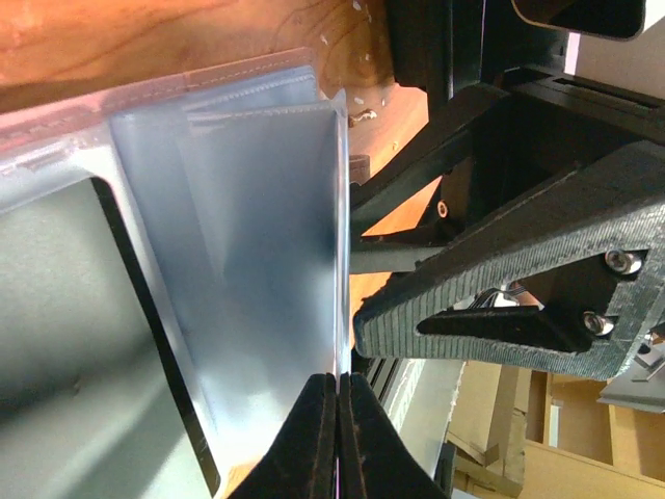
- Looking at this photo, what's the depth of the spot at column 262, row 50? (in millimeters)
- Depth: 111 mm.
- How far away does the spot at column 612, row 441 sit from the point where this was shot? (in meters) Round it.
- Estimated at 2.89 m.
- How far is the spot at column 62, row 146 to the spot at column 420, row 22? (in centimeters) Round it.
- Estimated: 16 cm.
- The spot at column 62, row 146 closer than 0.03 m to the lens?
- No.
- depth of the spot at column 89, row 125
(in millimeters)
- 71 mm.
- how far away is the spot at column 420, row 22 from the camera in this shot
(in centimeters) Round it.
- Close to 17 cm.
